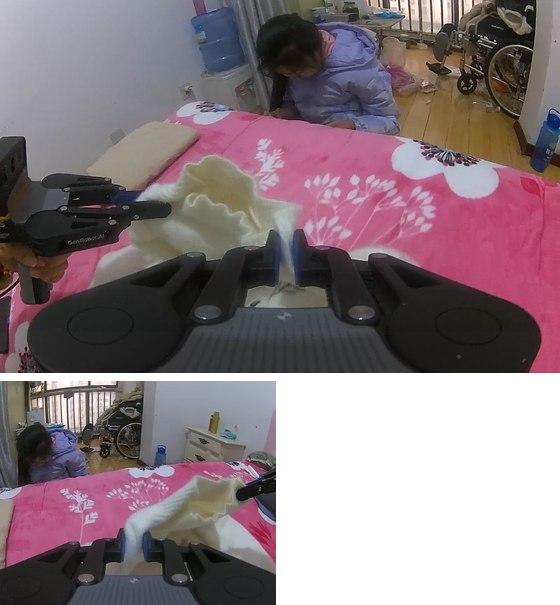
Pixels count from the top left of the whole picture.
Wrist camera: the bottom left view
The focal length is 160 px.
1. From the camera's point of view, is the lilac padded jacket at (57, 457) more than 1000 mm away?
No
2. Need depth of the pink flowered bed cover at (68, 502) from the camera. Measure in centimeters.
43.3 cm
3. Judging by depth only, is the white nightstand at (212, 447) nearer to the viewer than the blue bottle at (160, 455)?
Yes
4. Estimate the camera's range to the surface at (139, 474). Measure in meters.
0.604 m
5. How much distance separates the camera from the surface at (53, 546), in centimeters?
30.3 cm
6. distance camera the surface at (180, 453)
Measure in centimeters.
176.0 cm
